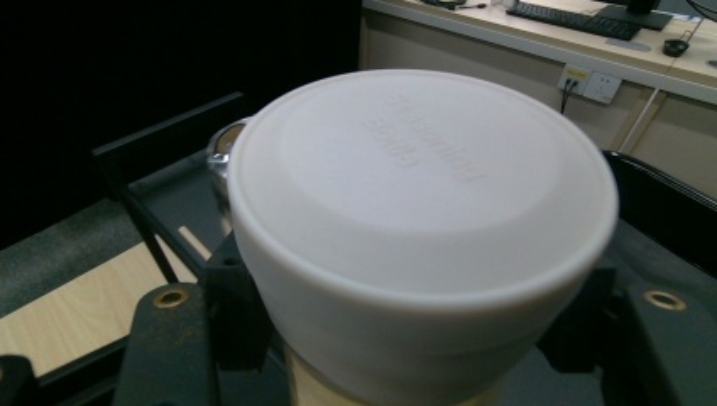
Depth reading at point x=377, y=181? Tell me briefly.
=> Point x=377, y=181 lies at roughly 2.5 inches from the camera.
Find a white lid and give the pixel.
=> x=423, y=203
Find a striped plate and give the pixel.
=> I can't answer that: there isn't a striped plate in the photo.
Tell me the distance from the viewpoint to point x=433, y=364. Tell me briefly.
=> The camera is separated from point x=433, y=364 by 2.2 inches.
